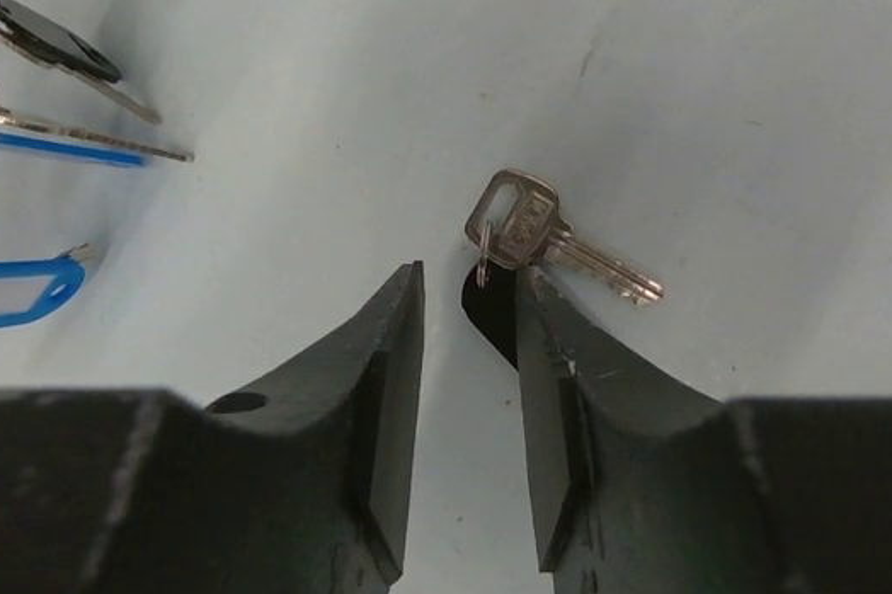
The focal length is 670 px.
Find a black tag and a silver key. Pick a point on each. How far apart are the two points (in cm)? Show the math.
Black tag: at (491, 305), depth ≈ 17.7 cm
Silver key: at (537, 232), depth ≈ 17.7 cm
Difference across the image ≈ 2.3 cm
Depth difference = 17.7 − 17.7 = 0.0 cm
Straight-line distance = √(difference across the image² + depth difference²) = √(2.3² + 0.0²) = 2.3 cm
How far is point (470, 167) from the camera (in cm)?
18.3
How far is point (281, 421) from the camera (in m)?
0.067
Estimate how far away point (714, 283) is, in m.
0.172
